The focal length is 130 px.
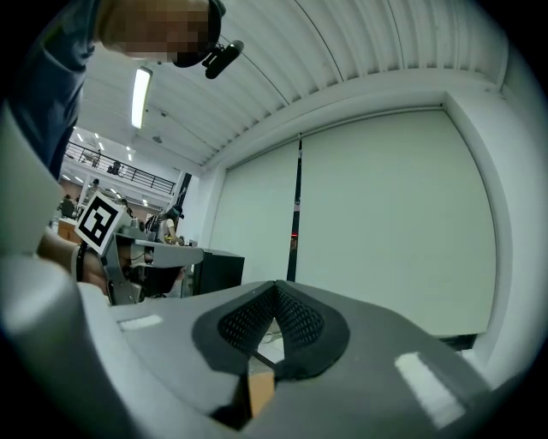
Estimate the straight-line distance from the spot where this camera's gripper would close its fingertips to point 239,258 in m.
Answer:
0.99

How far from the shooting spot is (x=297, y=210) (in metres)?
1.29

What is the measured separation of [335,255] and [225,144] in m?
2.56

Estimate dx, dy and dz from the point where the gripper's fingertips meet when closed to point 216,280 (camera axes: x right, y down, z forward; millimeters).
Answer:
(-431, 424, 730)

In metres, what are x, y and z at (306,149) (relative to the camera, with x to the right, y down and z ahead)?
(0.357, -0.782, 1.402)

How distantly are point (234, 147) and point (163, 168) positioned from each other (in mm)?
6715

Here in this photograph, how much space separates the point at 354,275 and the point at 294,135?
5.552 feet

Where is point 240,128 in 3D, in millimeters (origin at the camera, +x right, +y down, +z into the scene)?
(-578, -1418, 1811)

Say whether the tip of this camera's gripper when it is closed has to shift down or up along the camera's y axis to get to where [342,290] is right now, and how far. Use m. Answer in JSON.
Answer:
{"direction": "down", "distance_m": 0.533}

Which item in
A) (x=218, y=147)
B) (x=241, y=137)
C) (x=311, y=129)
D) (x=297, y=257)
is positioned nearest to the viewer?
(x=297, y=257)

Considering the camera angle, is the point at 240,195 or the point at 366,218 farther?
the point at 240,195

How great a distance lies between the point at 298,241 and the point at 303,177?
0.68 m

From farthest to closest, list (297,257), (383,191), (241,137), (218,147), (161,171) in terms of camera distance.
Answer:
(161,171)
(218,147)
(241,137)
(297,257)
(383,191)

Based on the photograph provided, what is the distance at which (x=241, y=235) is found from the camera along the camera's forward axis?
173.0 centimetres

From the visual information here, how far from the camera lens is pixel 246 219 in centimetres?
174.2

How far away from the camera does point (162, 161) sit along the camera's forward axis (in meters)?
2.28

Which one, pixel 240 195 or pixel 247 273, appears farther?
pixel 240 195

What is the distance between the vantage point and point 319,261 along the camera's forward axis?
1045 millimetres

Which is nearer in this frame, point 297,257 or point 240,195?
point 297,257

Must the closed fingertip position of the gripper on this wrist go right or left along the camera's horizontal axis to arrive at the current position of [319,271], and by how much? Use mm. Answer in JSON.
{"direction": "right", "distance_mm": 385}

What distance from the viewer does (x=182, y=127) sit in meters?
1.70

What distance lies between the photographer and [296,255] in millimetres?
1206

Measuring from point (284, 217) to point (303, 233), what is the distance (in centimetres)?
27.5

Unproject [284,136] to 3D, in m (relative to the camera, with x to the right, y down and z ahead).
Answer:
(0.119, -1.065, 1.573)

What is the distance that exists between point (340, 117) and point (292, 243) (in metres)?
1.47

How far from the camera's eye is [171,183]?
6.04 m

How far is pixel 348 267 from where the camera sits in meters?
0.88
